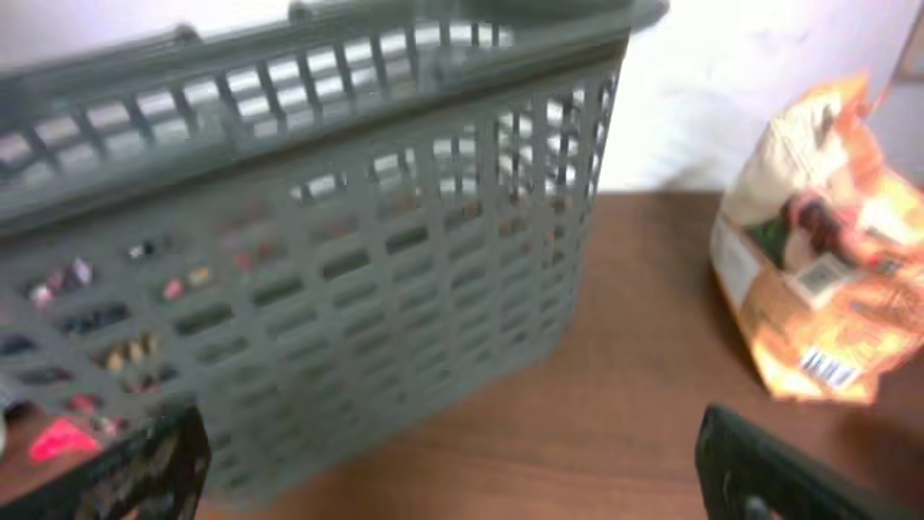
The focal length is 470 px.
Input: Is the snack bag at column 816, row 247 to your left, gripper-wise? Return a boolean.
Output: False
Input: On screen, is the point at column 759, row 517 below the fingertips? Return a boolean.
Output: True
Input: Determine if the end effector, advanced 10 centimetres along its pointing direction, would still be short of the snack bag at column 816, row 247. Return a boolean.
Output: True
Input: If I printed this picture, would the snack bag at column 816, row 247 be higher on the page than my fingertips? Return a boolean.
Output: True
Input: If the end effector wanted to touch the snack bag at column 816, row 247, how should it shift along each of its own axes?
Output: Right 25.6 centimetres; down 6.0 centimetres; forward 23.7 centimetres
